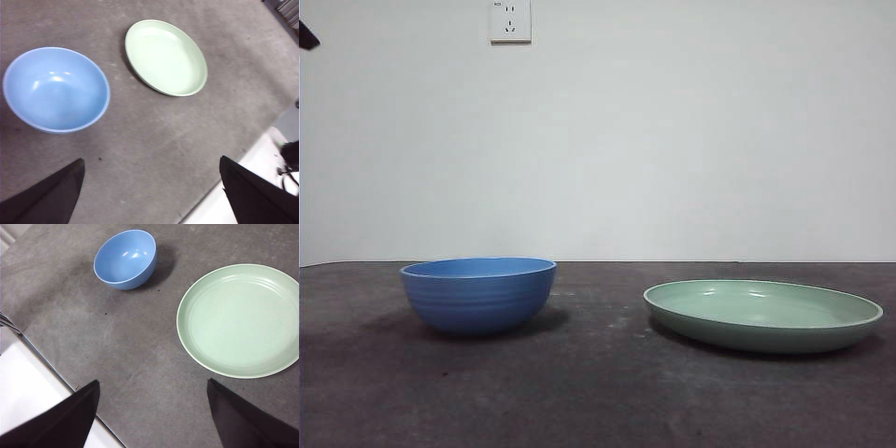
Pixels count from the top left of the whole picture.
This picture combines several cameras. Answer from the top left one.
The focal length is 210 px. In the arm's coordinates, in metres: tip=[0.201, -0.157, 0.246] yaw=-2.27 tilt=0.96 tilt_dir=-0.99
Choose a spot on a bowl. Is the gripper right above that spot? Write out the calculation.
Bowl: pixel (56, 89)
Where the gripper would land: (94, 210)
Gap right in the image ~ -0.085 m
Gap up in the image ~ 0.171 m
Image right, in the arm's axes = (cos(yaw), sin(yaw)) = (cos(-2.27), sin(-2.27)) = (-0.644, -0.765)
Image up, in the arm's axes = (-sin(yaw), cos(yaw)) = (0.765, -0.644)
Move = gap right * image right + gap up * image up = -0.085 * (-0.644, -0.765) + 0.171 * (0.765, -0.644) = (0.186, -0.045) m
Goal = tip + move = (0.201, -0.157) + (0.186, -0.045) = (0.387, -0.202) m
Distance to move = sqrt(0.186**2 + (-0.045)**2) = 0.191 m
Lined up (within 0.02 m)? 0.191 >= 0.02, so no
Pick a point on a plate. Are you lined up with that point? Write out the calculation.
Plate: pixel (166, 57)
Where the gripper would land: (94, 210)
Gap right in the image ~ 0.117 m
Gap up in the image ~ 0.326 m
Image right, in the arm's axes = (cos(yaw), sin(yaw)) = (cos(-2.27), sin(-2.27)) = (-0.644, -0.765)
Image up, in the arm's axes = (-sin(yaw), cos(yaw)) = (0.765, -0.644)
Move = gap right * image right + gap up * image up = 0.117 * (-0.644, -0.765) + 0.326 * (0.765, -0.644) = (0.174, -0.299) m
Goal = tip + move = (0.201, -0.157) + (0.174, -0.299) = (0.375, -0.456) m
Distance to move = sqrt(0.174**2 + (-0.299)**2) = 0.346 m
Lined up (within 0.02 m)? 0.346 >= 0.02, so no
